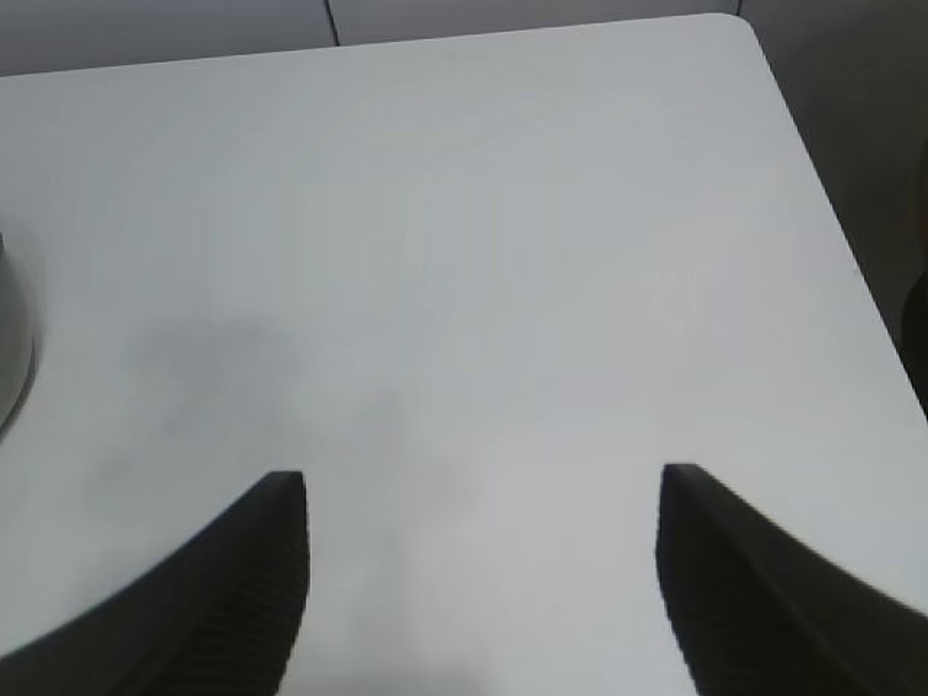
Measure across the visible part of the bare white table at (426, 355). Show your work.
Physical size ≈ 47.0 cm
Edges: (42, 355), (896, 355)
Size in pixels = 896 - 42 = 854 px
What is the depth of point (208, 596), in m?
0.082
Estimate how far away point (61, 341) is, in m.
0.434
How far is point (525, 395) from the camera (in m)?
0.399
